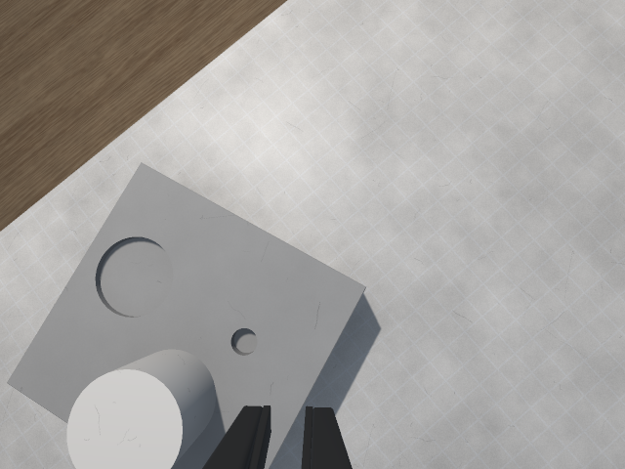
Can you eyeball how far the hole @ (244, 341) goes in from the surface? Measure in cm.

Roughly 0.7 centimetres

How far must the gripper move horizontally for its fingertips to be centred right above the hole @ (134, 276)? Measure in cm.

Roughly 11.2 centimetres

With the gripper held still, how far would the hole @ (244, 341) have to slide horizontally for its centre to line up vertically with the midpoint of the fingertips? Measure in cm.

Roughly 3.7 centimetres

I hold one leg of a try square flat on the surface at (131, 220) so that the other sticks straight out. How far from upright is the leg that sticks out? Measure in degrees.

Roughly 0 deg

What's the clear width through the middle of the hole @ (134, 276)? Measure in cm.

Roughly 4.8 centimetres

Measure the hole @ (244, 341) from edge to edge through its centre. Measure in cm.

Roughly 1.5 centimetres

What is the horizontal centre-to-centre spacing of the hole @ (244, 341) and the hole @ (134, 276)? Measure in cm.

Roughly 7.6 centimetres

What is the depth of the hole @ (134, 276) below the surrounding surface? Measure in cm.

Roughly 0.5 centimetres

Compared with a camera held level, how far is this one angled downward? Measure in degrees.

Roughly 82 deg

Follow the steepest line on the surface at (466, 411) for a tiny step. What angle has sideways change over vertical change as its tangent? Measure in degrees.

Roughly 90 deg

